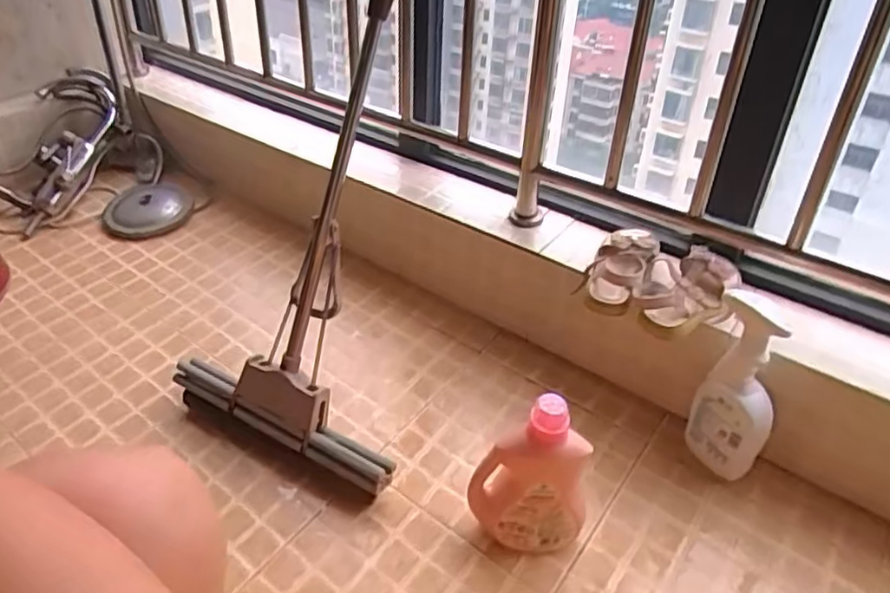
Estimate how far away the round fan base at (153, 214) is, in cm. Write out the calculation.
Opposite edges: (102, 217), (194, 204)
Actual span ~ 21.9 cm
Span in pixels = sqrt((194 - 102)**2 + (217 - 204)**2) = 93 px
Focal length ~ 670 px
Depth = focal length * actual span / span in pixels = 670 * 21.9 / 93 = 157.8 cm
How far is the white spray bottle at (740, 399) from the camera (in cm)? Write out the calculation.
Opposite edges: (767, 298), (715, 474)
Actual span ~ 26.0 cm
Span in pixels = sqrt((767 - 715)**2 + (474 - 298)**2) = 184 px
Depth = focal length * actual span / span in pixels = 670 * 26.0 / 184 = 94.7 cm
